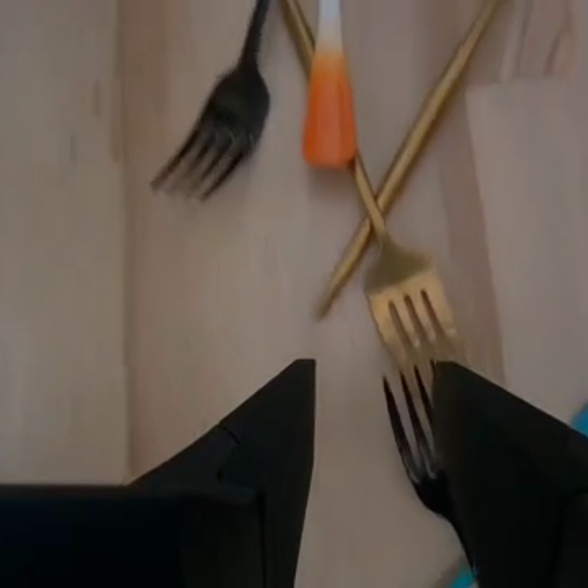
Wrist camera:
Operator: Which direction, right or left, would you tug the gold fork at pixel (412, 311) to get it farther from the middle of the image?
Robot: Right.
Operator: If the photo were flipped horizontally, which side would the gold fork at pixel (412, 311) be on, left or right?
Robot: Left.
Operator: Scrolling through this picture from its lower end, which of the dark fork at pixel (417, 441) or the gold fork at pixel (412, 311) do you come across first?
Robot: The dark fork.
